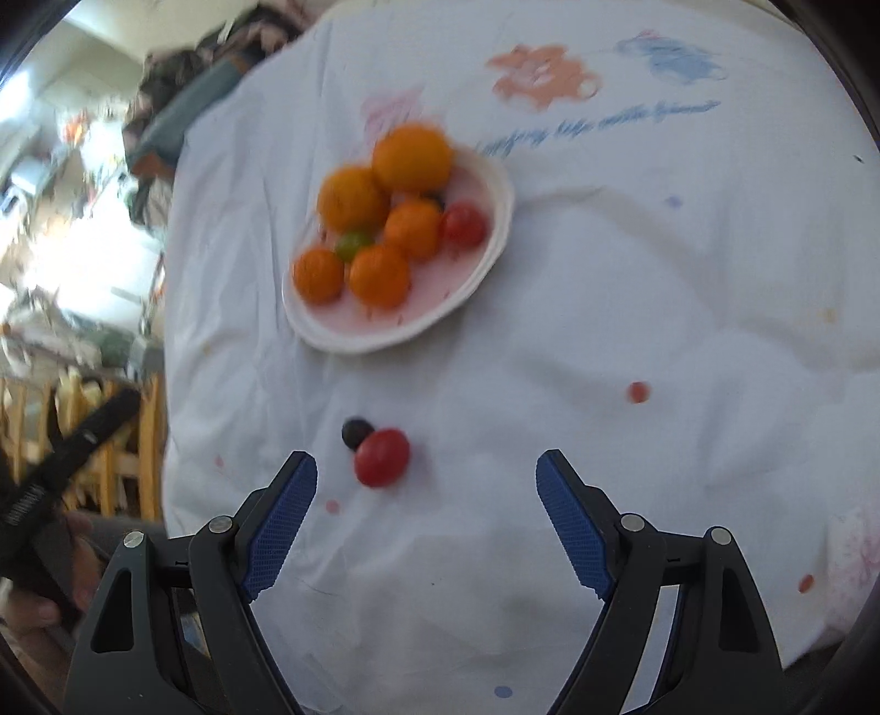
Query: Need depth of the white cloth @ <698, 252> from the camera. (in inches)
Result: The white cloth @ <698, 252> sits about 5.7 inches away.
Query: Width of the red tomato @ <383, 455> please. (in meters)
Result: Maybe 0.032 meters.
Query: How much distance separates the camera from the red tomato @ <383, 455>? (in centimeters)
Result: The red tomato @ <383, 455> sits about 18.8 centimeters away.
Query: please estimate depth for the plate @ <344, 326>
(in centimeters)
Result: The depth is 24.7 centimeters.
